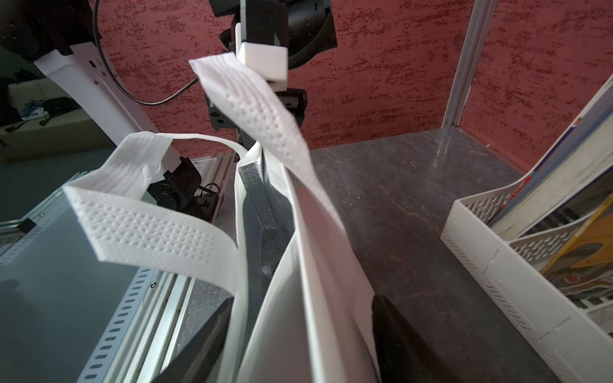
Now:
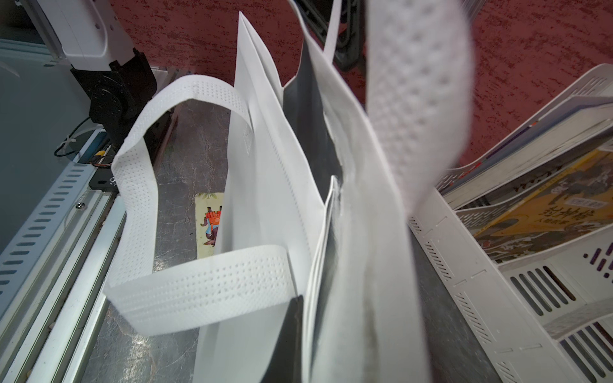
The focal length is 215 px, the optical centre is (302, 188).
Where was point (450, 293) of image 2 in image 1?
[536, 351]
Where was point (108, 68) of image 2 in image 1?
[163, 177]
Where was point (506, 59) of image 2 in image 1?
[542, 48]
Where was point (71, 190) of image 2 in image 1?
[149, 272]
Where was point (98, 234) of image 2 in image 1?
[165, 308]
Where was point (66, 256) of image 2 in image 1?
[143, 330]
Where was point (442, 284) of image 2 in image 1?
[523, 338]
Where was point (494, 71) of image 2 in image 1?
[532, 64]
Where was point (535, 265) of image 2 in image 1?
out of view
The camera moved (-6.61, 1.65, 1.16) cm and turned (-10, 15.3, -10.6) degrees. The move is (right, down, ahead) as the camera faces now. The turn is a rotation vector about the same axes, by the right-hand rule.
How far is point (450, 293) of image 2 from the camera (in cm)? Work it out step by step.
In image 1: (536, 351)
Lens distortion: small, but non-square pixels can throw off triangulation
Estimated depth ≈ 33.8 cm
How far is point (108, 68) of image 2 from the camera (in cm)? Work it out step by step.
In image 1: (163, 177)
Lens distortion: small, but non-square pixels can throw off triangulation
Estimated depth ≈ 26.6 cm
